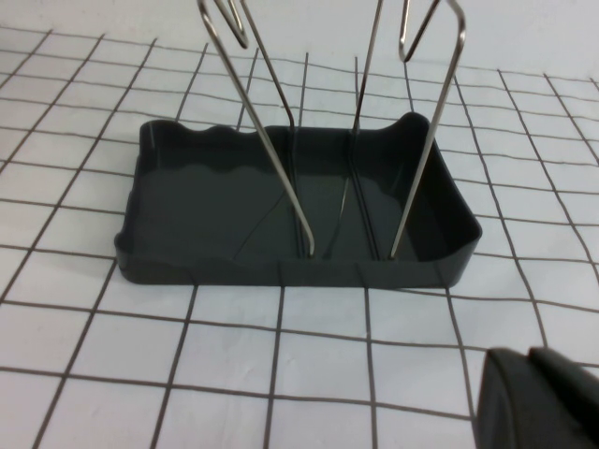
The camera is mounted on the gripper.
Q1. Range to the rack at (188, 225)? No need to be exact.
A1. Estimated at 37 centimetres.

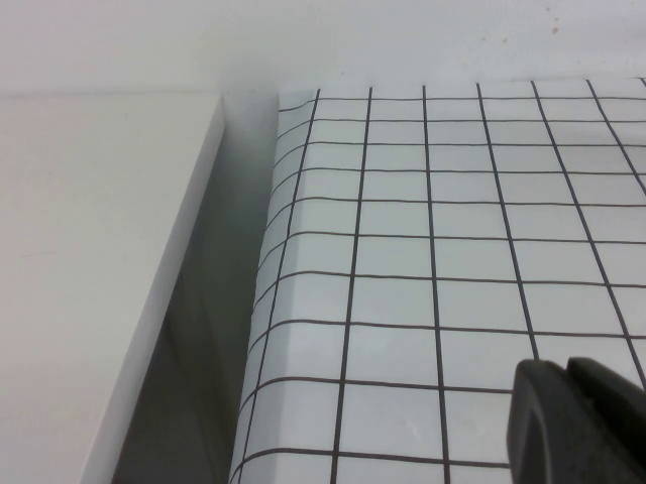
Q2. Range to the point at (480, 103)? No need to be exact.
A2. Estimated at 53 centimetres.

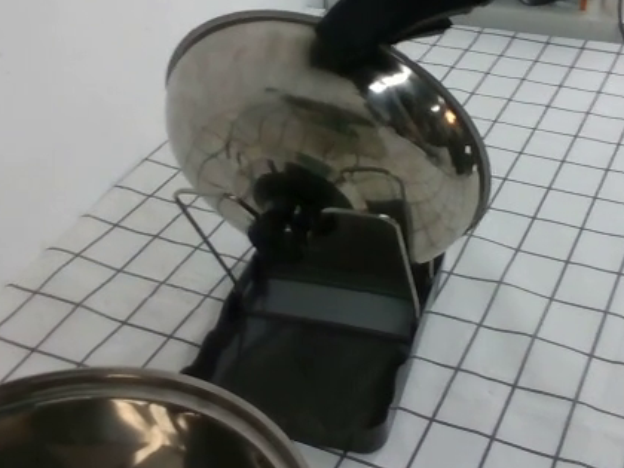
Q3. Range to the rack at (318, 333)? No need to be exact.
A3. Estimated at 61 centimetres.

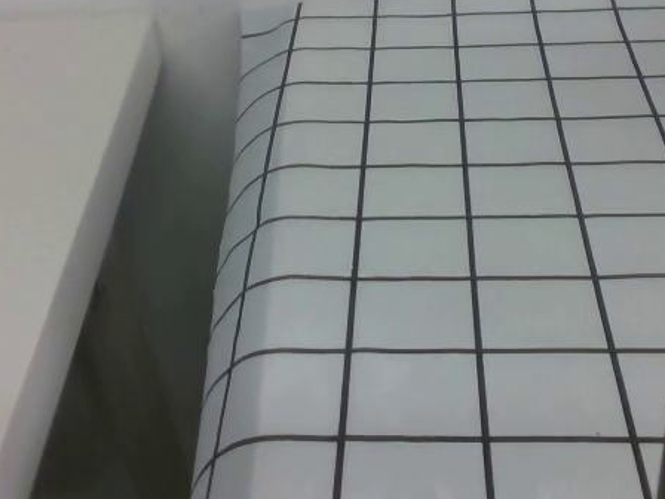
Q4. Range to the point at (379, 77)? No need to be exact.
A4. Estimated at 49 centimetres.

